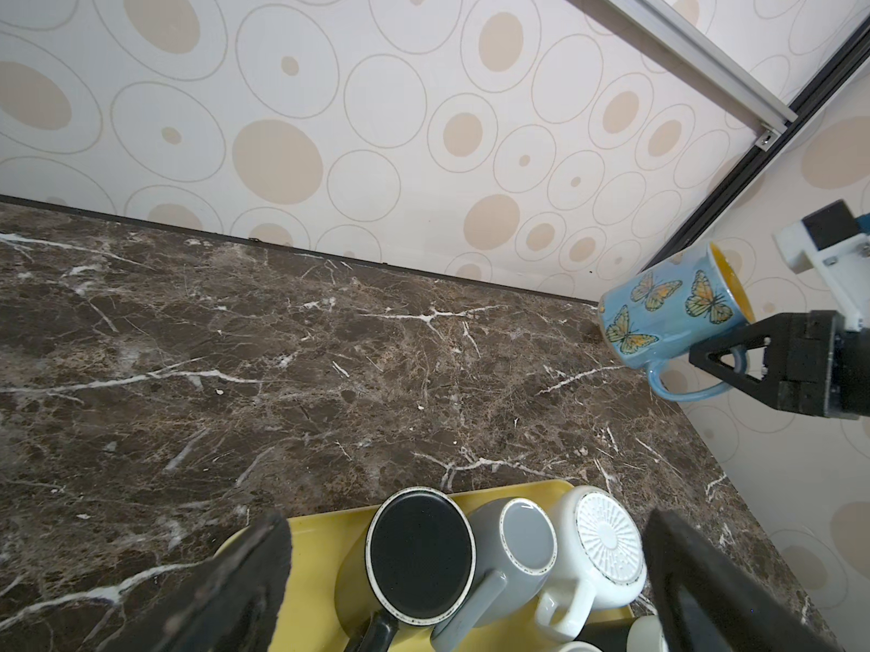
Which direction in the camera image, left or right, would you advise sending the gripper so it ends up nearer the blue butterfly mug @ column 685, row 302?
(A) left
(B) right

B

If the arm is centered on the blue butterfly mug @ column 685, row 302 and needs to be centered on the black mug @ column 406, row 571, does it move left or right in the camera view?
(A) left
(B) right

A

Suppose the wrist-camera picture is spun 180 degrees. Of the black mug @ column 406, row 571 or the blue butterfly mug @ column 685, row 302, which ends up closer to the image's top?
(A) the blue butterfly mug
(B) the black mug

B

